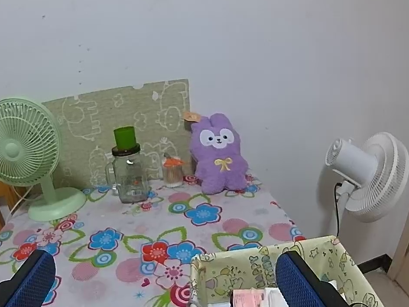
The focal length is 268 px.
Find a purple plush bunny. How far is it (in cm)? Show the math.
Position in the image: (220, 154)
Opposite edges: (193, 159), (240, 150)
Size in pixels = sqrt((240 - 193)^2 + (159 - 150)^2) = 48 px
True size: about 12.6 cm
Depth = focal length * true size / size in pixels = 268 * 12.6 / 48 = 70.3 cm
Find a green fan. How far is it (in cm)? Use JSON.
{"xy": [23, 152], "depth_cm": 52.8}
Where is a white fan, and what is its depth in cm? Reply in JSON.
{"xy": [368, 177], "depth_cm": 61.6}
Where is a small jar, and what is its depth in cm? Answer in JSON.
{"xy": [174, 172], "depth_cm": 71.3}
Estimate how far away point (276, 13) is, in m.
0.630
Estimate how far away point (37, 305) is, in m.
0.086
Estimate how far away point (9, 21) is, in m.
0.602
